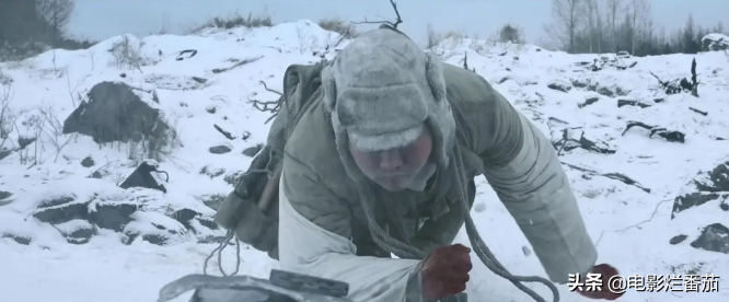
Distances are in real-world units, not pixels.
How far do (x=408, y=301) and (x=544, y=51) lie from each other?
297 inches

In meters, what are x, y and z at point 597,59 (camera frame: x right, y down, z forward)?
(2.67, -1.05, 7.95)

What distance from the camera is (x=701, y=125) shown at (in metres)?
5.71

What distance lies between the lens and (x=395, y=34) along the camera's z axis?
5.18 ft

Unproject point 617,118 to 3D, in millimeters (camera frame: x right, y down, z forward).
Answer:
(2168, -276, 5918)

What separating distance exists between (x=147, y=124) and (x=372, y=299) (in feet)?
14.2

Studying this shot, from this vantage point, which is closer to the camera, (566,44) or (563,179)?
(563,179)

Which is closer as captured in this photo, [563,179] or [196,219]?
[563,179]

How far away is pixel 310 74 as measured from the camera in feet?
6.43

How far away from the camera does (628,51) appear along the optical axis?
9.18 m

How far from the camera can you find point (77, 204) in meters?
3.35

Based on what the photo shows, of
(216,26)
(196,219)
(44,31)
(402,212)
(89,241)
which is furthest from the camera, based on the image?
(216,26)

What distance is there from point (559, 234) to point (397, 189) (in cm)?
71

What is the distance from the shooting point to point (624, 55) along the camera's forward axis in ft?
26.9

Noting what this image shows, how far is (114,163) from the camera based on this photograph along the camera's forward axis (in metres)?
4.98

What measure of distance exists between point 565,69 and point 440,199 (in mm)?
6177

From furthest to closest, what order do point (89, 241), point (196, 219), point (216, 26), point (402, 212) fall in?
point (216, 26)
point (196, 219)
point (89, 241)
point (402, 212)

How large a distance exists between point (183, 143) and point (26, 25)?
263cm

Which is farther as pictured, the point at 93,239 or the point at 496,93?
the point at 93,239

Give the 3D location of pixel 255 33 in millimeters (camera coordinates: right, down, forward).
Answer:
(-1444, -1561, 9172)

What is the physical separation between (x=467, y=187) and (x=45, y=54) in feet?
23.7

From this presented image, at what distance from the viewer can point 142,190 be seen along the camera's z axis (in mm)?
4051

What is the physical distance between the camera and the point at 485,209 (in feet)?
13.5
